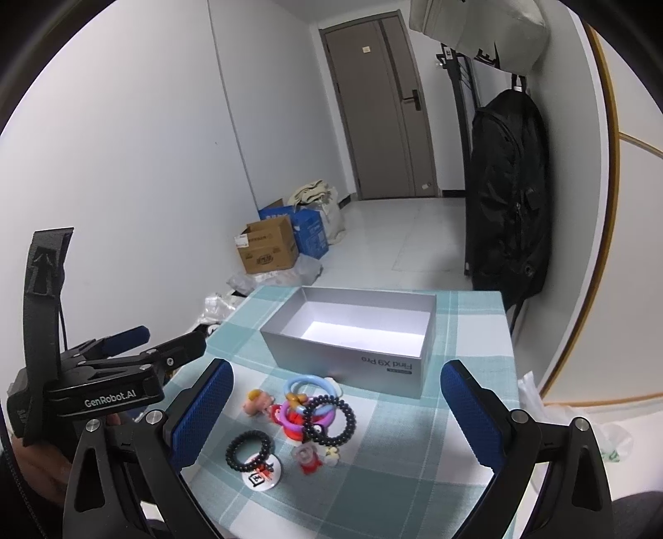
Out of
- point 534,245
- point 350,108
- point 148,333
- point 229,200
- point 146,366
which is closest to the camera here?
point 146,366

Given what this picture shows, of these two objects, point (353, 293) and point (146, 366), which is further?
point (353, 293)

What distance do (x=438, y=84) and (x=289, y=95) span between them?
1.329m

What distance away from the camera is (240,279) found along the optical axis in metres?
1.226

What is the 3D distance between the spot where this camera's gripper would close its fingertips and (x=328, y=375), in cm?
15.5

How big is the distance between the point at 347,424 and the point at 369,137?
2.602 metres

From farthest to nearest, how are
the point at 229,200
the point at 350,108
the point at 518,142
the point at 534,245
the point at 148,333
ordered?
the point at 350,108 → the point at 229,200 → the point at 534,245 → the point at 518,142 → the point at 148,333

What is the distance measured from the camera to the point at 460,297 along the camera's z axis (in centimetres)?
35.1

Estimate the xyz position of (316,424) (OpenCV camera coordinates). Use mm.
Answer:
(-20, 126, 211)

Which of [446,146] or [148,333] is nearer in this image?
[148,333]

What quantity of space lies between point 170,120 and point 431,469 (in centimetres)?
139.1

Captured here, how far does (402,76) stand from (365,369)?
2583 mm

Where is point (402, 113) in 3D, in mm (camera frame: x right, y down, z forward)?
(613, -1644, 1945)

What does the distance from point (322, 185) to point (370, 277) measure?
665 mm

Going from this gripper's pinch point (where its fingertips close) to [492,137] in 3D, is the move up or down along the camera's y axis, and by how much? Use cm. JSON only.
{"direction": "up", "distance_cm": 29.7}

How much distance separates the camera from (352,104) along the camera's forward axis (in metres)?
2.064

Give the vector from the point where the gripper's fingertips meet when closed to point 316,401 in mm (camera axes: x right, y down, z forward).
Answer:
(-21, 71, 95)

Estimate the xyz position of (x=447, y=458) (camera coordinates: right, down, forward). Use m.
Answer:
(0.094, 0.147, 0.169)

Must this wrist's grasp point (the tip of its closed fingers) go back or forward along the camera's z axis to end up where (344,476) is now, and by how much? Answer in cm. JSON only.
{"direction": "forward", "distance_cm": 4.9}

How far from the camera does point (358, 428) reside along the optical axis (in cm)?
21.9

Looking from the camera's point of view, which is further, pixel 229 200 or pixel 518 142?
pixel 229 200

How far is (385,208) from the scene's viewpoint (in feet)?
7.387

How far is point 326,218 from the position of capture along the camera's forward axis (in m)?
1.614

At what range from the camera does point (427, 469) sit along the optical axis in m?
0.166

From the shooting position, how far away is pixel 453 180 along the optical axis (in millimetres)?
2137

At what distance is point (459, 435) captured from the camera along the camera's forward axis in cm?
18.4

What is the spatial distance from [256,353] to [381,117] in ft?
8.205
